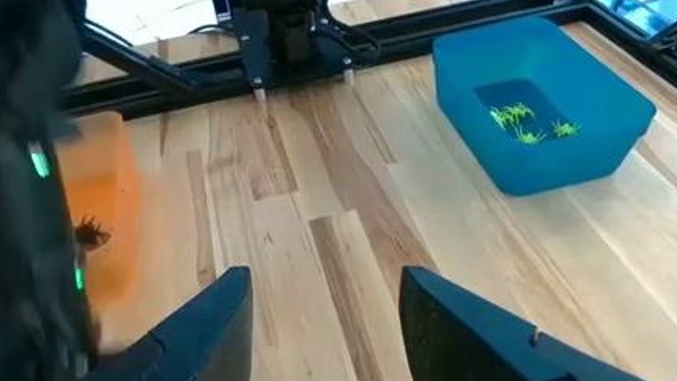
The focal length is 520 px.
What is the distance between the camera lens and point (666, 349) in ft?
1.202

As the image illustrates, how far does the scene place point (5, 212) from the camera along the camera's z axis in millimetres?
201

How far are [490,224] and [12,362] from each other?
36.9cm

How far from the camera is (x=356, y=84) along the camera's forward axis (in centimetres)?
61.8

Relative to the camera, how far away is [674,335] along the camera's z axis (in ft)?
1.226

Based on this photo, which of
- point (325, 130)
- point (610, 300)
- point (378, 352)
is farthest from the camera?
point (325, 130)

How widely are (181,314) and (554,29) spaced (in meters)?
0.558

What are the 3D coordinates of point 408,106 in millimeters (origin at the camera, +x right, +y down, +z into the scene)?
(75, -92, 580)

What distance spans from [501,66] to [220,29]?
0.388 m

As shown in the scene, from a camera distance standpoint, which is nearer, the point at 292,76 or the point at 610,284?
the point at 610,284

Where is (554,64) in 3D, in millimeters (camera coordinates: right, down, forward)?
(220, -129, 555)

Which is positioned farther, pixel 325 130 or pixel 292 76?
pixel 292 76

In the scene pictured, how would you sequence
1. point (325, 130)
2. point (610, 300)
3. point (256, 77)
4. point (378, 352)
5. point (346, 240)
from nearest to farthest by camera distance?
1. point (378, 352)
2. point (610, 300)
3. point (346, 240)
4. point (325, 130)
5. point (256, 77)

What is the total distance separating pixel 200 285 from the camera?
42.1 cm

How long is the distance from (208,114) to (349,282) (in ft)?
0.949

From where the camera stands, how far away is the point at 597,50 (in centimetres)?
63.5

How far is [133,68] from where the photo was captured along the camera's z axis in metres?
0.570

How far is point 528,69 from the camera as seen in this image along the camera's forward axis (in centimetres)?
59.2

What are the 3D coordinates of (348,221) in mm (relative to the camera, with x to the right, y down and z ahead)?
(7, 28, 464)

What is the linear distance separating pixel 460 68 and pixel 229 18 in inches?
13.84

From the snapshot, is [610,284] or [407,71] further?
[407,71]

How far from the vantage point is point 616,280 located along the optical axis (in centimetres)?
40.7

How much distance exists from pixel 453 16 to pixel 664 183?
340mm
